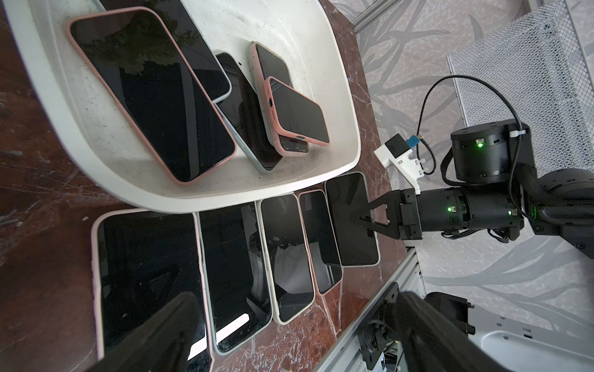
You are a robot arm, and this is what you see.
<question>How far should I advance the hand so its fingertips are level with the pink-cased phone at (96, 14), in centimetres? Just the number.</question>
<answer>15.0</answer>
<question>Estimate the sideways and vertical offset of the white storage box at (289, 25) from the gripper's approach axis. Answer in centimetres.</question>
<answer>left: 1.0 and up: 15.7</answer>
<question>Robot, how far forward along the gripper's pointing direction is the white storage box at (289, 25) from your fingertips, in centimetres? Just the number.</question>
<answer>38.0</answer>
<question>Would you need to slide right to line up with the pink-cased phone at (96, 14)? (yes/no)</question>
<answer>no</answer>
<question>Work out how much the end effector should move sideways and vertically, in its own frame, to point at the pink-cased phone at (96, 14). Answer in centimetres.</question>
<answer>left: 16.4 and up: 12.8</answer>
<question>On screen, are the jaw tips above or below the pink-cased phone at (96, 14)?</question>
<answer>below</answer>
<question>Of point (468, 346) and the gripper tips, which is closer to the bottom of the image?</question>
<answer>point (468, 346)</answer>
